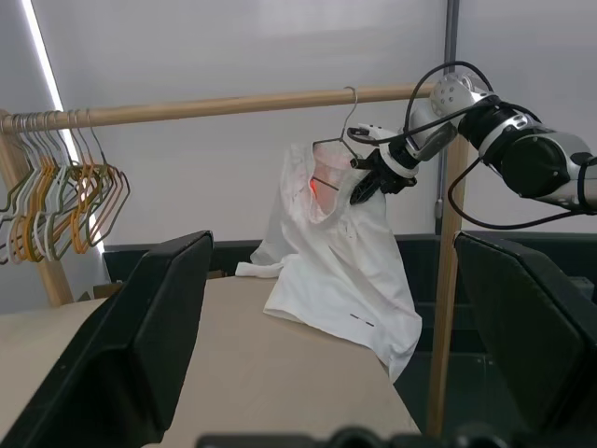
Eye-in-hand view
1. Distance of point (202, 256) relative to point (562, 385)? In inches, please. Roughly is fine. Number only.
3
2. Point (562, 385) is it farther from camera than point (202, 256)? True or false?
False.
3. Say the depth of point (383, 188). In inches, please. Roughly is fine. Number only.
23
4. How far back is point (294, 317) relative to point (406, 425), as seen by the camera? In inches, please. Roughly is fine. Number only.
8
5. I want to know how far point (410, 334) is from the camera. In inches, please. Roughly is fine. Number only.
23
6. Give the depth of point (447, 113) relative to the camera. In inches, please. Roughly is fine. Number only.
18
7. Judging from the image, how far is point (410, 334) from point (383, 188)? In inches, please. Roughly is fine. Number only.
9
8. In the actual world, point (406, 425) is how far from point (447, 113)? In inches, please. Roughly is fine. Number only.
14
